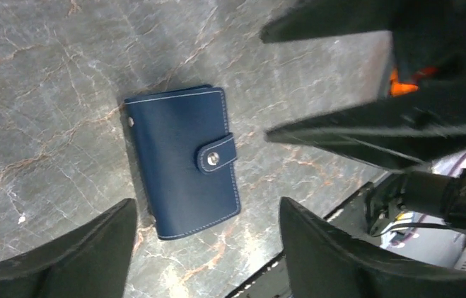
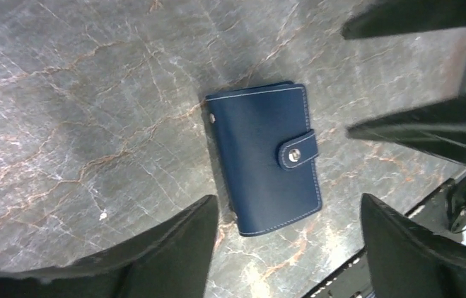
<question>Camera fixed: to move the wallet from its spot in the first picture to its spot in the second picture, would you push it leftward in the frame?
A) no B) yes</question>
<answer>A) no</answer>
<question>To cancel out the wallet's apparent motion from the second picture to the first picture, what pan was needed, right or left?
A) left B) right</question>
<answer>A) left</answer>
